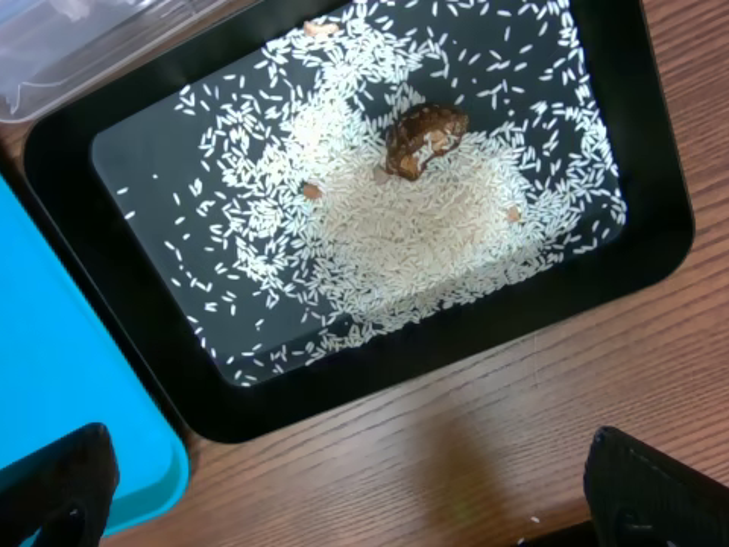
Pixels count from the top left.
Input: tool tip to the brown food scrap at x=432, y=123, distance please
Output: about 17.5 centimeters
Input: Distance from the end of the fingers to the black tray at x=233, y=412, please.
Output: about 21.0 centimeters
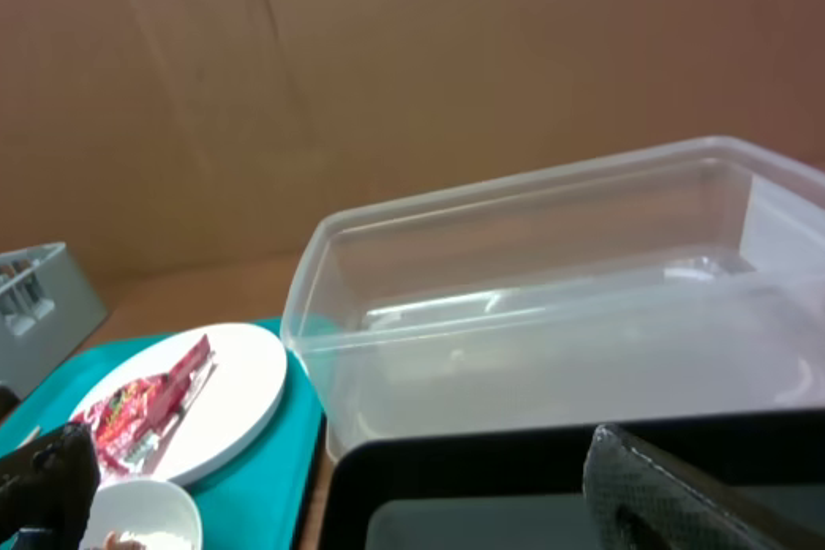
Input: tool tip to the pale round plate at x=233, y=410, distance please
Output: about 32.0 centimeters
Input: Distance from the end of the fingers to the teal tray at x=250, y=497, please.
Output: about 26.7 centimeters
